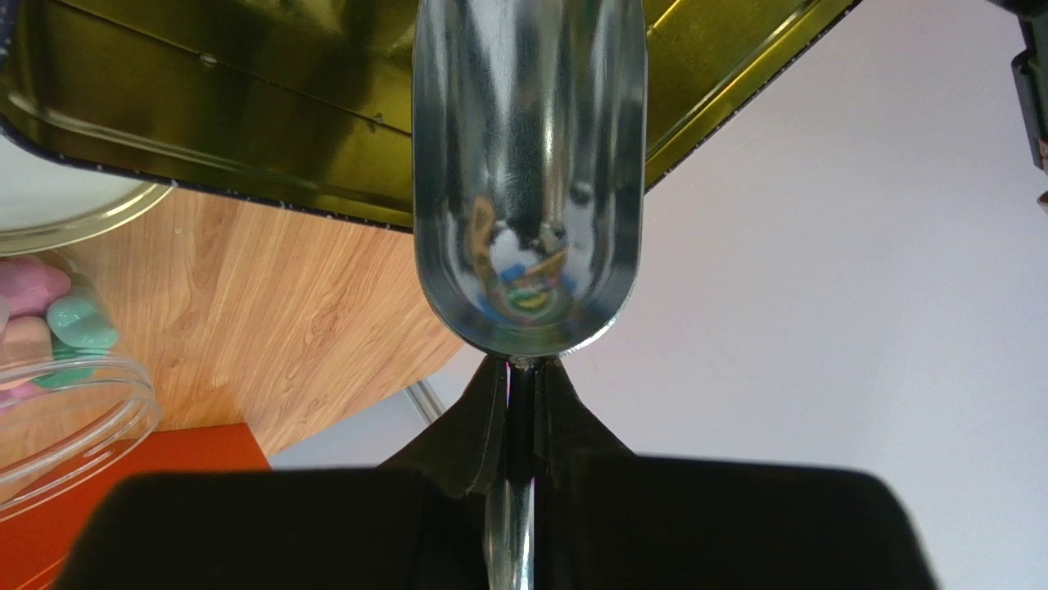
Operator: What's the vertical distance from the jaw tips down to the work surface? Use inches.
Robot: I'd estimate 4.7in.
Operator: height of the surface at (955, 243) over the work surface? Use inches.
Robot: It's 8.7in up.
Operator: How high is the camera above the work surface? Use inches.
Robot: The camera is at 5.3in.
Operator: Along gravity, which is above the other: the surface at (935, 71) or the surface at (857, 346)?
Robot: It's the surface at (857, 346).
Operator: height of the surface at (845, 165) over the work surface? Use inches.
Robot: It's 4.8in up.
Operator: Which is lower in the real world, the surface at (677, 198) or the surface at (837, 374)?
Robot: The surface at (677, 198) is lower.
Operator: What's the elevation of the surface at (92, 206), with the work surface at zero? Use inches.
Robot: Its height is 0.0in.
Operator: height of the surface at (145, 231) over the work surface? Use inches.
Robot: It's 0.0in up.
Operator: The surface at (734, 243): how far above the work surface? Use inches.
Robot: It's 4.7in up.
